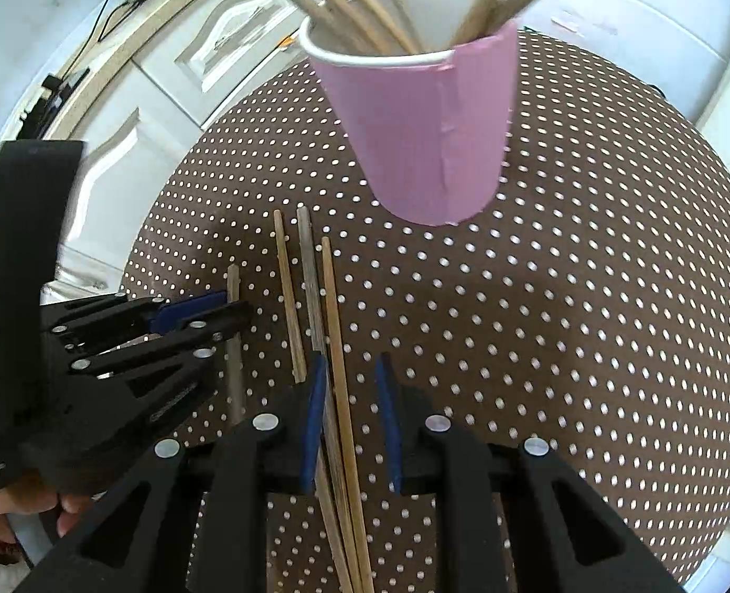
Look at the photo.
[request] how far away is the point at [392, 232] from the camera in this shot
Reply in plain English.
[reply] The point at [392, 232] lies at roughly 17.3 cm from the camera.
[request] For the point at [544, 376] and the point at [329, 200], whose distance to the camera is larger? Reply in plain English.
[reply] Between the point at [544, 376] and the point at [329, 200], the more distant from the lens is the point at [329, 200].
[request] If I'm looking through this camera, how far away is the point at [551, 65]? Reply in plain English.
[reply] The camera is separated from the point at [551, 65] by 17.3 cm.
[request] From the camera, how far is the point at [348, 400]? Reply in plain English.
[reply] In camera coordinates, the point at [348, 400] has a depth of 15.6 cm.
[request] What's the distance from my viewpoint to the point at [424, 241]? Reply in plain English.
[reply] Seen from the camera, the point at [424, 241] lies at a depth of 16.8 cm.
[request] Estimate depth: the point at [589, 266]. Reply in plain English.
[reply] The point at [589, 266] appears at a camera distance of 14.4 cm.
